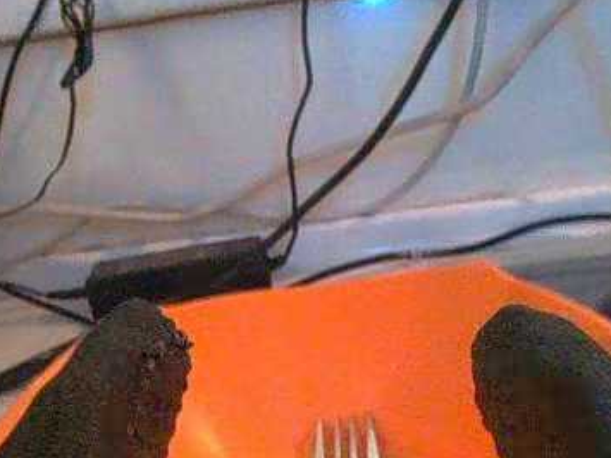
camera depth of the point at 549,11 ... 20.1 in.
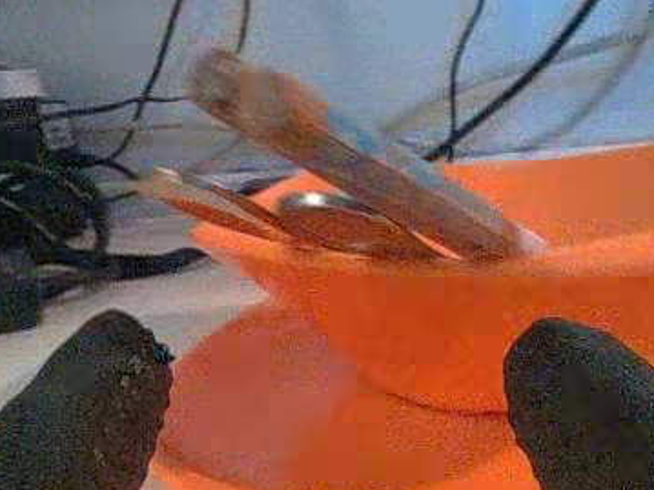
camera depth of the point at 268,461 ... 7.7 in.
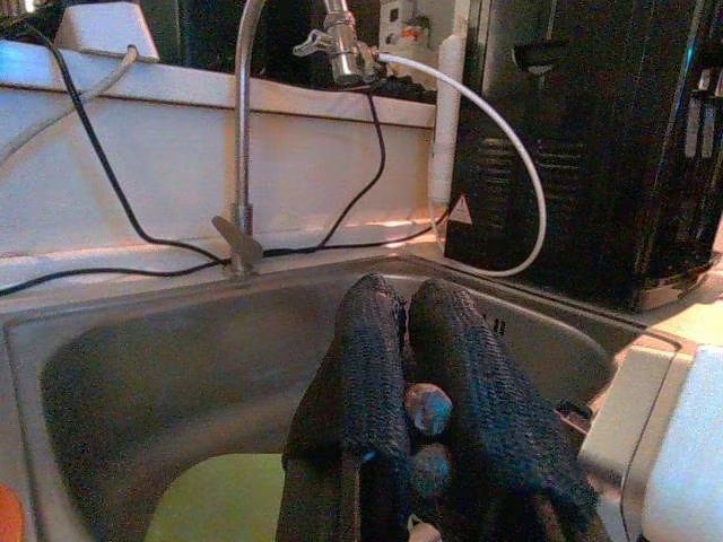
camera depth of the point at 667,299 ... 22.5 in.
